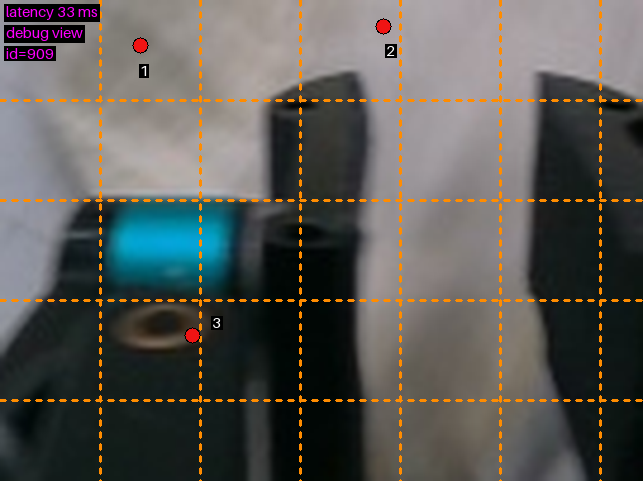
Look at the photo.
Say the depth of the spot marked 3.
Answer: Around 7.0 centimetres.
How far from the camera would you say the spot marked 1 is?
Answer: Around 17.2 centimetres.
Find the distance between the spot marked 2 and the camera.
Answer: Around 16.6 centimetres.
